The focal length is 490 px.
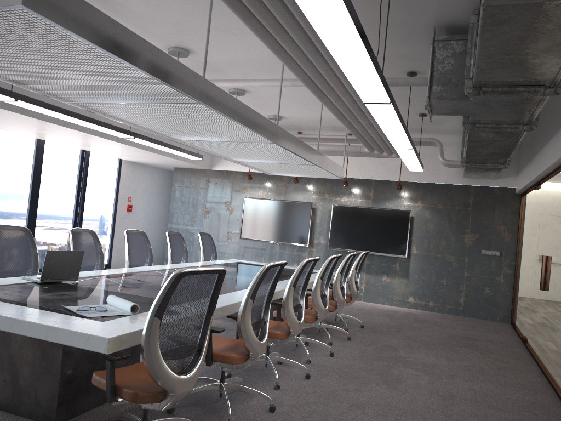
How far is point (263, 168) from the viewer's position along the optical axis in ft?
26.1

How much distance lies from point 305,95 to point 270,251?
4.49 metres

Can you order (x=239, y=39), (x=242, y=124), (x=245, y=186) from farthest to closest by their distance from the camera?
(x=245, y=186) → (x=239, y=39) → (x=242, y=124)

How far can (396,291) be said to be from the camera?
980cm

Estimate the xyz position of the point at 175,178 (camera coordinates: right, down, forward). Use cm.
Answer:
(-253, -76, 1172)

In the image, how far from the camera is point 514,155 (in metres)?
9.21

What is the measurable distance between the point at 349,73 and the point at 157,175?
1012cm

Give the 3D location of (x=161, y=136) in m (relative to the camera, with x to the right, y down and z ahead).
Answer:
(-1.36, -0.84, 5.53)

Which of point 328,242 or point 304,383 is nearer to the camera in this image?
point 304,383

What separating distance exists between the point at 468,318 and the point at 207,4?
7.50m

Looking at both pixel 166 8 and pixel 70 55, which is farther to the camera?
pixel 166 8

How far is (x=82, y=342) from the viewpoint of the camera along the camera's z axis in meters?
2.62

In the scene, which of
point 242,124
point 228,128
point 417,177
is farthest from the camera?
point 417,177

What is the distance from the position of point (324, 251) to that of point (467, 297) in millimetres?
2971

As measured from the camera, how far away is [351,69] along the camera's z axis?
3075 millimetres

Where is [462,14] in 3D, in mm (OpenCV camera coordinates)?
(1538, -1659, 4114)

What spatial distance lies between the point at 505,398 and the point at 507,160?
3.73 metres

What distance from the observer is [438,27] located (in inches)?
174

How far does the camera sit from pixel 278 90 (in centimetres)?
701

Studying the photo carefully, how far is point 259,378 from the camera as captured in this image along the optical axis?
4478 mm

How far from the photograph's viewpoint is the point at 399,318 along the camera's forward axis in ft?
27.8

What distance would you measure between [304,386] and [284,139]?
8.55ft

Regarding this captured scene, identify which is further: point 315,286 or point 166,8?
point 315,286
